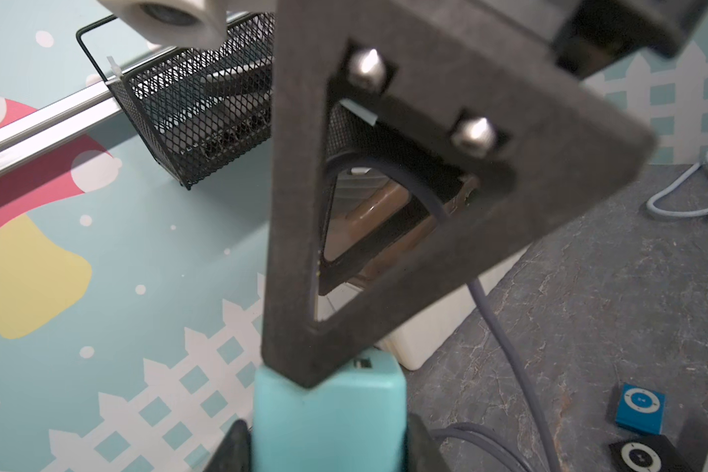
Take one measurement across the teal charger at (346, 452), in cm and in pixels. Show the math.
True span ≈ 3.8 cm
Edges: (252, 451), (404, 454)
Span in pixels = √((404 - 252)² + (454 - 451)²) = 152 px
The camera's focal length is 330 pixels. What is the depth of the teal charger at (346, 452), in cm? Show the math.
Depth = focal length · true span / span in pixels = 330 · 3.8 / 152 = 8.2 cm
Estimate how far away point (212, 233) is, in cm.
44.9
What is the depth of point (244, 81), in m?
0.269
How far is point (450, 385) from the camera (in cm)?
39.4
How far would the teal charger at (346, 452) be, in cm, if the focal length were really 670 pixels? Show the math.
Depth = focal length · true span / span in pixels = 670 · 3.8 / 152 = 16.8 cm
